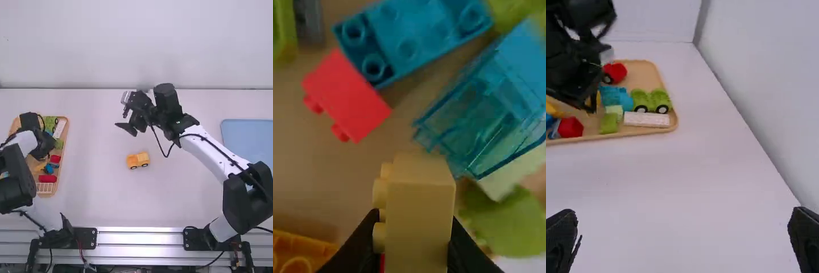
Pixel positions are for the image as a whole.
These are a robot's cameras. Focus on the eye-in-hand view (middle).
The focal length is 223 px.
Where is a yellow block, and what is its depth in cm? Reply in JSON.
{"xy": [420, 210], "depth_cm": 6.1}
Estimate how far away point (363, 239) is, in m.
0.062
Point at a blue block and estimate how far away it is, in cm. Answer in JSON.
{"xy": [412, 40], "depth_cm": 8.5}
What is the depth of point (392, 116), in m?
0.112
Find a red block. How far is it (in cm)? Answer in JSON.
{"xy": [349, 94], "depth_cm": 7.6}
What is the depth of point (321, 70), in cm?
7.5
